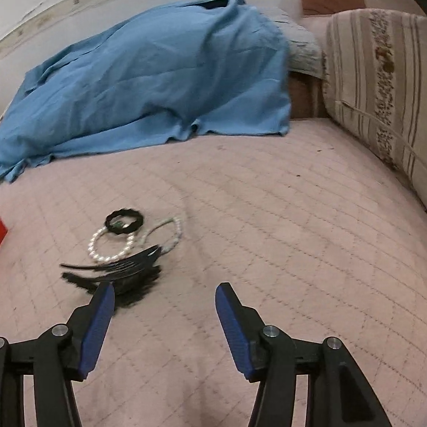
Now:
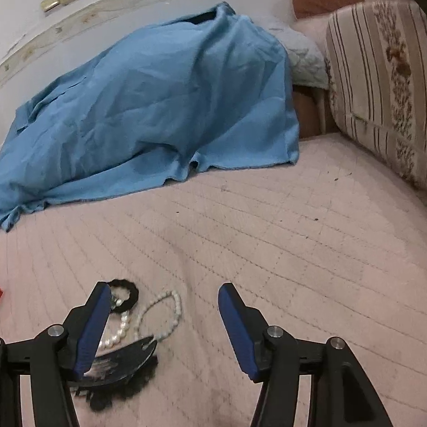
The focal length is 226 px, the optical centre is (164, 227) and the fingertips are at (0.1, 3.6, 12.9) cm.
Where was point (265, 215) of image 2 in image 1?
[255, 168]
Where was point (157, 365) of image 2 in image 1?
[160, 272]
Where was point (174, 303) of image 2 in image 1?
[176, 226]
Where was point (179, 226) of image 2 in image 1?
[180, 172]
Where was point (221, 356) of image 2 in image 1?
[216, 266]
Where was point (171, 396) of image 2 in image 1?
[172, 299]
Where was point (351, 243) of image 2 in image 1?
[327, 195]
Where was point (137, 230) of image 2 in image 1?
[141, 175]
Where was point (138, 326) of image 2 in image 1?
[143, 244]
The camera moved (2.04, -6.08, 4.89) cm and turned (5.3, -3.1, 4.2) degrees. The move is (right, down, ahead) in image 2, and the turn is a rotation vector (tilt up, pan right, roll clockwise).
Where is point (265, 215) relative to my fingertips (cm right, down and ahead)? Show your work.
In image 1: (255, 168)
Lens distortion: too large to triangulate
Estimated depth ≈ 29.8 cm
Right of the camera ≈ 14.4 cm
Down from the camera ≈ -1.7 cm
From the fingertips = (right, down, depth) - fingertips = (14.4, -1.7, 29.8) - (0.1, 3.6, 12.9) = (14.3, -5.3, 16.9) cm
Between the fingers? no
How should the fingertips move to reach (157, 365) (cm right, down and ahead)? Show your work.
In image 1: (160, 272)
Lens distortion: too large to triangulate
Estimated depth ≈ 19.1 cm
Right of the camera ≈ -0.7 cm
Down from the camera ≈ 13.5 cm
From the fingertips = (right, down, depth) - fingertips = (-0.7, 13.5, 19.1) - (0.1, 3.6, 12.9) = (-0.8, 9.9, 6.2) cm
Between the fingers? no
